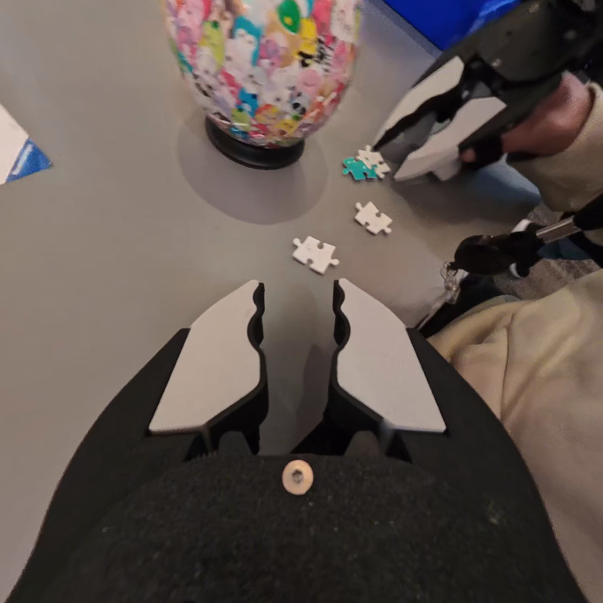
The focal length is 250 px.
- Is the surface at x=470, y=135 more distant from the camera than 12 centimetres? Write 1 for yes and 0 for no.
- 1
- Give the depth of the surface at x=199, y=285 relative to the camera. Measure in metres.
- 0.177 metres.
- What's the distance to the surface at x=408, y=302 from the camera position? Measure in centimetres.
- 21.6 centimetres.
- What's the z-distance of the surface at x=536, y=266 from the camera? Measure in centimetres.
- 129.9 centimetres.
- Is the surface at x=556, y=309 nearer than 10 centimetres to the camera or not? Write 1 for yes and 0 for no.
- 0
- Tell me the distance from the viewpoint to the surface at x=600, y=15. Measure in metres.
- 0.174 metres.
